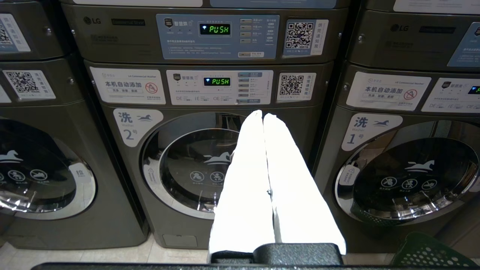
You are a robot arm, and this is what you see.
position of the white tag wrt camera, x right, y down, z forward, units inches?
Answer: [-10.5, -4.9, 26.3]
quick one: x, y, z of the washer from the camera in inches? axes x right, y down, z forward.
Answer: [-27.3, 11.6, 39.0]
